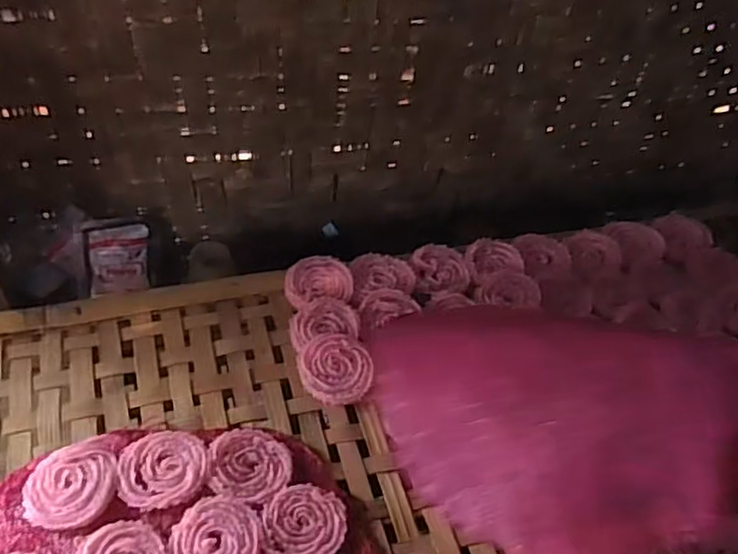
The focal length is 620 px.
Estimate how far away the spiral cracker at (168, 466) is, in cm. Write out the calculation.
Edge pixels: (116, 471), (207, 471)
Real size ~ 8.1 cm
Size in pixels = 207 - 116 = 91 px
Depth = focal length * real size / size in pixels = 620 * 8.1 / 91 = 55.2 cm
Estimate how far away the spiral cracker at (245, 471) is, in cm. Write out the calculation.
Edge pixels: (209, 467), (293, 467)
Real size ~ 7.7 cm
Size in pixels = 293 - 209 = 84 px
Depth = focal length * real size / size in pixels = 620 * 7.7 / 84 = 56.8 cm
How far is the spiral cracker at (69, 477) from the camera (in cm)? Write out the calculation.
Edge pixels: (21, 489), (115, 488)
Real size ~ 8.0 cm
Size in pixels = sqrt((115 - 21)**2 + (489 - 488)**2) = 94 px
Depth = focal length * real size / size in pixels = 620 * 8.0 / 94 = 52.8 cm
